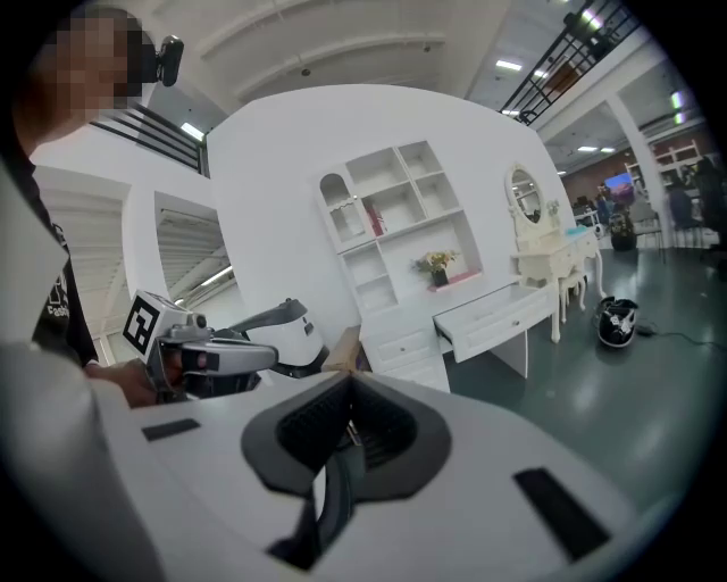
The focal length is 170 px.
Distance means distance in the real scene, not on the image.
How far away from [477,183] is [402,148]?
0.793 meters

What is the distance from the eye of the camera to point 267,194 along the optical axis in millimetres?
1402

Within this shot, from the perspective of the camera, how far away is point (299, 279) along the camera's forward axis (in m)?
1.474

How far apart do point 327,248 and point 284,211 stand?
1.773ft

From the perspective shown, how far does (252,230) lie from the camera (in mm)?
1458

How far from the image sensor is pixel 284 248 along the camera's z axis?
1.452 metres

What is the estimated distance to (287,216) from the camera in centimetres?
141.3

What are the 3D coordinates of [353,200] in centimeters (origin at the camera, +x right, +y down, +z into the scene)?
(-1.7, -62.8, 111.3)

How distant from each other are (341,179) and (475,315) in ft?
4.183

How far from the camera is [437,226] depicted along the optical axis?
1326 mm

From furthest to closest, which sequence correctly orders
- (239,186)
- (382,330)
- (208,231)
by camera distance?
(208,231)
(239,186)
(382,330)

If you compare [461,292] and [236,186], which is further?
[236,186]

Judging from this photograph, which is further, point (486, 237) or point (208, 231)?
point (208, 231)

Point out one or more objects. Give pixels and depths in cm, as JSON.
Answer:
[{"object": "drawer", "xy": [498, 318], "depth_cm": 58.2}]

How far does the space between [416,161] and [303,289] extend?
1.519m

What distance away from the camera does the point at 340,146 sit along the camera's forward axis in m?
1.290

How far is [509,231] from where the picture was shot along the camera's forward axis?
1271 mm

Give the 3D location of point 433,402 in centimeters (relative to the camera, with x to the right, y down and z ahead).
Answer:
(3.5, 5.2, 6.7)
